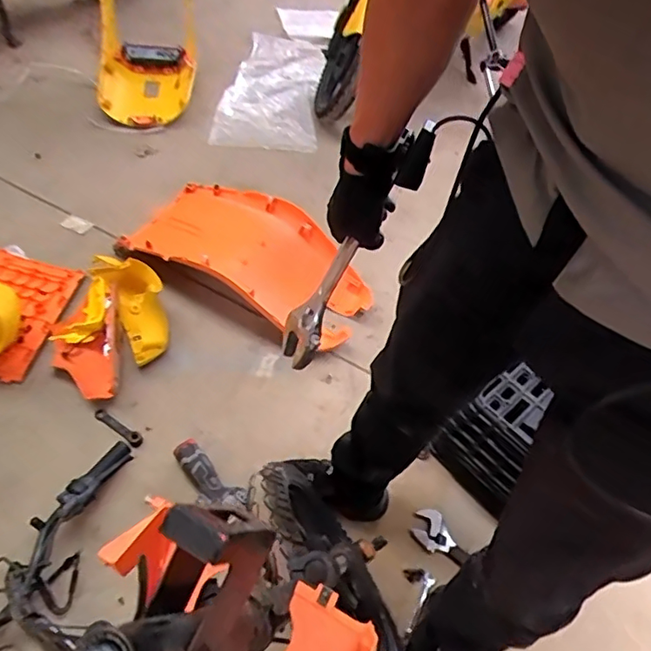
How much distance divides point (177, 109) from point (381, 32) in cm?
153.8

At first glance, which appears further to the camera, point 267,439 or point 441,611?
point 267,439

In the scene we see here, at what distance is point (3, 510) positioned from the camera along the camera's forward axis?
1.104 metres

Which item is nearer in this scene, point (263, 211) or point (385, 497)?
point (385, 497)

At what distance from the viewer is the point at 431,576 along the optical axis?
1056 millimetres

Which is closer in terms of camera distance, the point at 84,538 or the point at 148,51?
the point at 84,538

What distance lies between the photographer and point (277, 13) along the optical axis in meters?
2.407

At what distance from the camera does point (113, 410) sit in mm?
1199

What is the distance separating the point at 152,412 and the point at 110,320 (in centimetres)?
23.2

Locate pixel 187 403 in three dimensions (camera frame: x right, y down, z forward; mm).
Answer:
(-301, 170, 1212)

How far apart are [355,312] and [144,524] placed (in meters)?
0.922

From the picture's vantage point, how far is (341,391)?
1264 millimetres

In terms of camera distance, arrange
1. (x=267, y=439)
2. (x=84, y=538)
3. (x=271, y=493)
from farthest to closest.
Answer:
(x=267, y=439) > (x=84, y=538) > (x=271, y=493)

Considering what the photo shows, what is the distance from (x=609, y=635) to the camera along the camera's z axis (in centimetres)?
100.4

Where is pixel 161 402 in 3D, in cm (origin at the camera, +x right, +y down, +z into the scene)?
(-35.6, 16.7, 120.5)

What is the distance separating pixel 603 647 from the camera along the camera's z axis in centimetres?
99.5

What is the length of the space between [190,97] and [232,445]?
1.285 m

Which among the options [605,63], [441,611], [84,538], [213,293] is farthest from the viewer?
[213,293]

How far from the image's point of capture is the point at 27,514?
112.4 cm

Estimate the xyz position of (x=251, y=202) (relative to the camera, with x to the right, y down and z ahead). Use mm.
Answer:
(-195, -327, 1476)

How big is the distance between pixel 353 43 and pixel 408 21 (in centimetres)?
153.7

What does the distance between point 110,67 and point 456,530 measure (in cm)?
185.6

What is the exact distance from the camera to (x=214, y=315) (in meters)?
1.295
